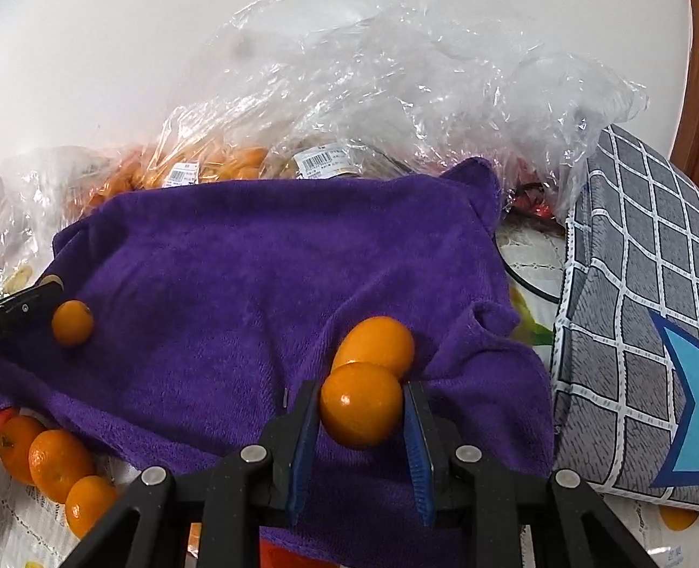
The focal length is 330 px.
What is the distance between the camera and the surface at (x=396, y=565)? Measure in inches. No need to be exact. Approx. 3 inches.
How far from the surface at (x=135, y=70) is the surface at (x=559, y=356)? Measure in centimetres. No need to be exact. Approx. 56 centimetres.
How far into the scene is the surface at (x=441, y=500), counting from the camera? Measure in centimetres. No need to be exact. Approx. 6 centimetres.
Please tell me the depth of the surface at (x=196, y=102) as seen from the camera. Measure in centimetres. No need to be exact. Approx. 32 centimetres.
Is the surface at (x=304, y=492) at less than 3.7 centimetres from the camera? No.
